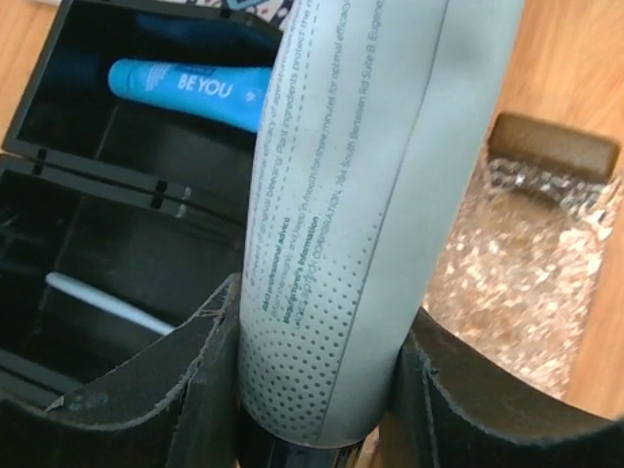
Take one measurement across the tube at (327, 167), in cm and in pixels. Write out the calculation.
True size ≈ 3.3 cm
Opposite edges: (256, 146), (456, 207)
Size in pixels = √((456 - 256)² + (207 - 146)²) = 209 px
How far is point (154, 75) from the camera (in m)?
0.403
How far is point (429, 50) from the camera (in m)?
0.076
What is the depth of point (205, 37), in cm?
37.9
